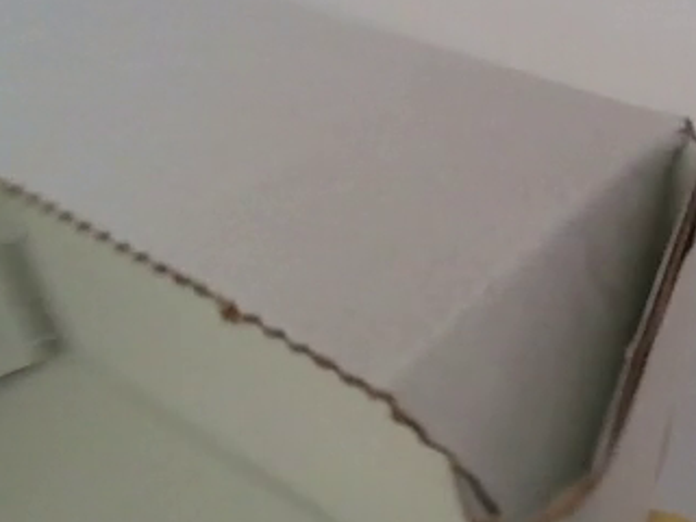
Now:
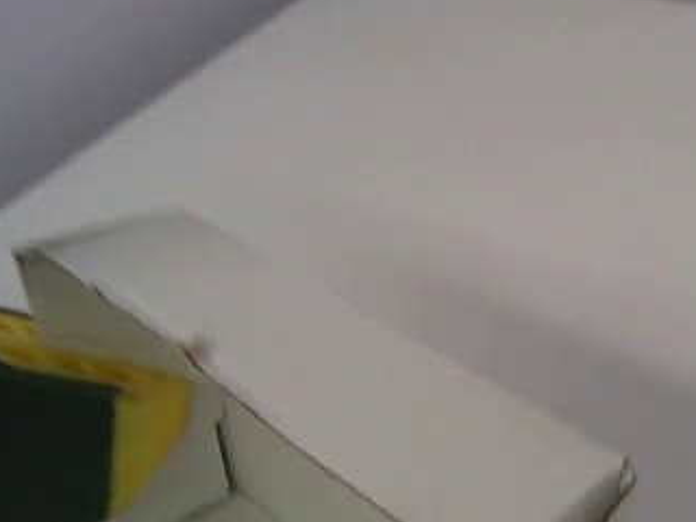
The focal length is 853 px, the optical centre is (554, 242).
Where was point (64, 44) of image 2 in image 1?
out of view
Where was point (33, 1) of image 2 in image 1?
out of view
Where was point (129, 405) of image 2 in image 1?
moved
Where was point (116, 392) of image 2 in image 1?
moved
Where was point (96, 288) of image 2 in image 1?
out of view
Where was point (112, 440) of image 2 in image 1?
moved
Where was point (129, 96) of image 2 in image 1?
out of view
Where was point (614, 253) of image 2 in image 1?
out of view
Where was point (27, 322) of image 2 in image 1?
out of view
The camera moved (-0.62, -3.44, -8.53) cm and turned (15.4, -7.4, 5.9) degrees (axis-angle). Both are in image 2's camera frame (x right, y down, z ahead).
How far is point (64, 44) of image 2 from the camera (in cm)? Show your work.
Same point in image 1: out of view, so can't triangulate
Depth ~ 67.5 cm
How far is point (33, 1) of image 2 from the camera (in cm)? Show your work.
Same point in image 1: out of view, so can't triangulate
Depth ~ 64.8 cm
